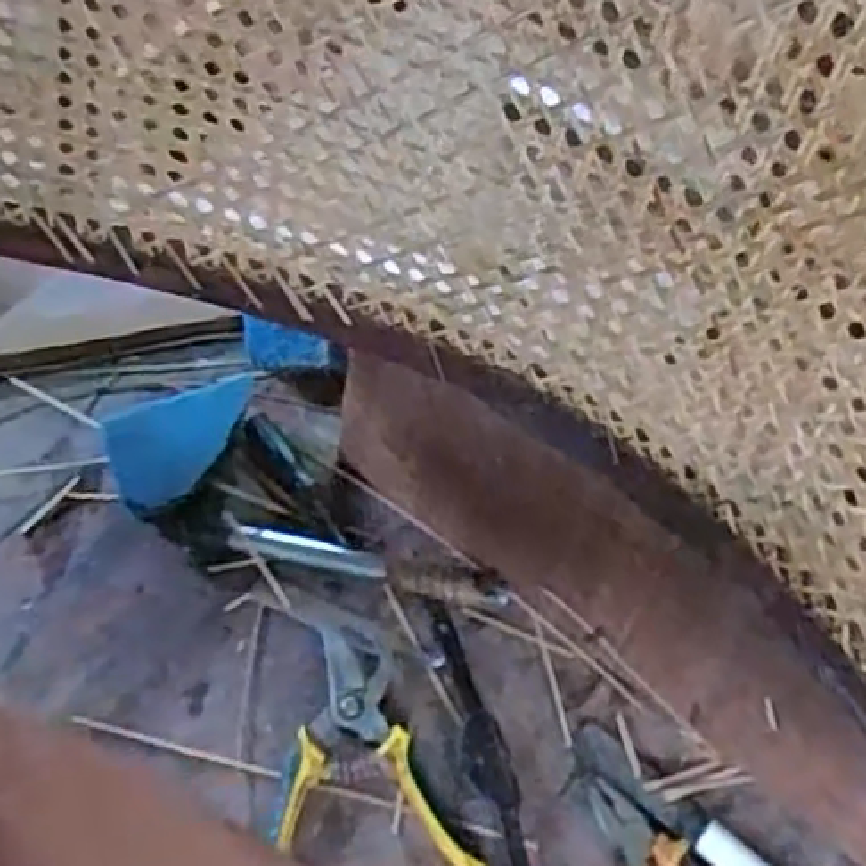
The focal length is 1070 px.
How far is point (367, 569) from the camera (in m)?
0.764
